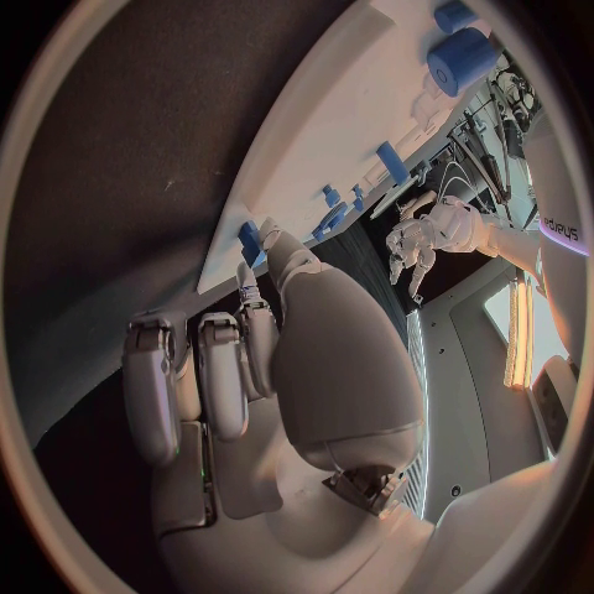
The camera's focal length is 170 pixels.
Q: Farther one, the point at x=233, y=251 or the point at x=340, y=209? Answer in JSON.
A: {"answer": "point at x=340, y=209"}
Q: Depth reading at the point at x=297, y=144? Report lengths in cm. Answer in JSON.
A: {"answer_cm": 7}
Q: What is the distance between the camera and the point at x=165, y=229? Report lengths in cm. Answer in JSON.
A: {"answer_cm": 8}
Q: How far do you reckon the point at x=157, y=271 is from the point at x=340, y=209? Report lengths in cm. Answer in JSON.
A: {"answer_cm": 28}
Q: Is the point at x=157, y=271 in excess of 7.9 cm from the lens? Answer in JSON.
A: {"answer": true}
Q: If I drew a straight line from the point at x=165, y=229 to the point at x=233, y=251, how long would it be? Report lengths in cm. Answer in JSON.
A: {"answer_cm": 8}
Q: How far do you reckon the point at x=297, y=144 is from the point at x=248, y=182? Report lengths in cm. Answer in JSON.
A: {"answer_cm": 3}
